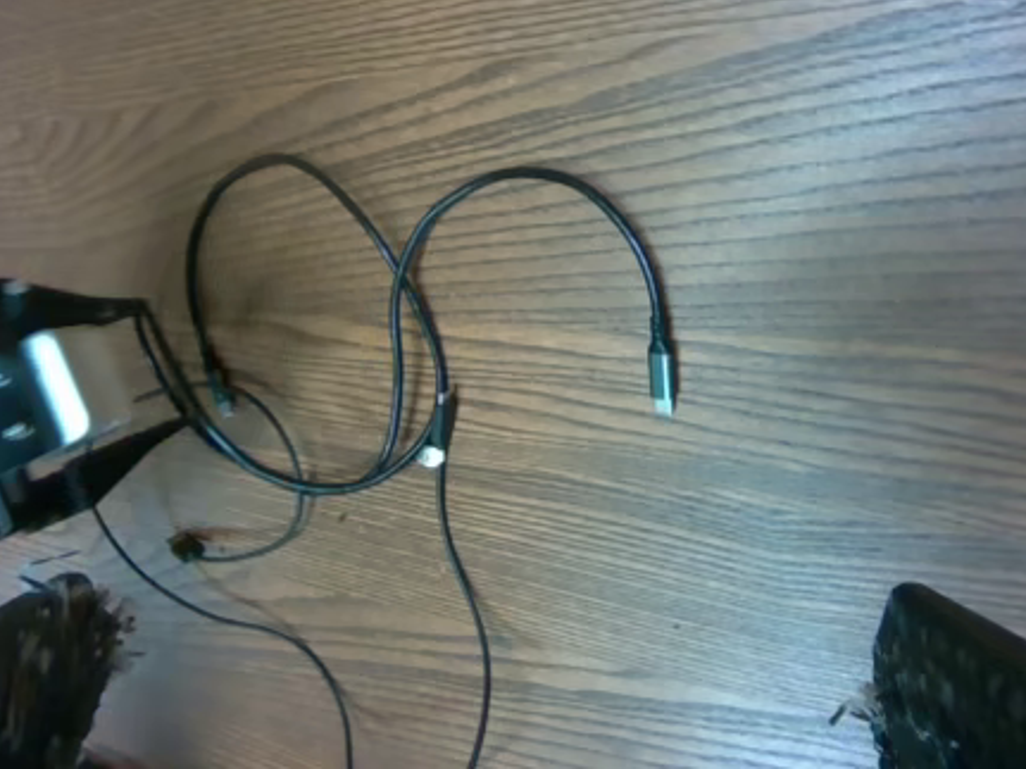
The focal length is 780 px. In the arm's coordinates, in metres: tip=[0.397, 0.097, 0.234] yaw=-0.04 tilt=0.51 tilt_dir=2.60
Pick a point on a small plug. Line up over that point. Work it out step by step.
Small plug: pixel (662, 363)
Spot straight below the gripper: (779, 322)
Gap right in the picture ≈ -0.045 m
Gap up in the picture ≈ -0.021 m
Picture right, in the arm's axes = (cos(yaw), sin(yaw)) = (cos(-0.04), sin(-0.04)) = (0.999, -0.040)
Picture up, in the arm's axes = (-sin(yaw), cos(yaw)) = (0.040, 0.999)
Move = gap right × picture right + gap up × picture up = -0.045 × (0.999, -0.040) + (-0.021) × (0.040, 0.999) = (-0.046, -0.019) m
Goal = tip + move = (0.397, 0.097) + (-0.046, -0.019) = (0.351, 0.078) m
Distance to move = √((-0.046)² + (-0.019)²) = 0.050 m
Already lined up (within 0.02 m)? 0.050 ≥ 0.02, so no
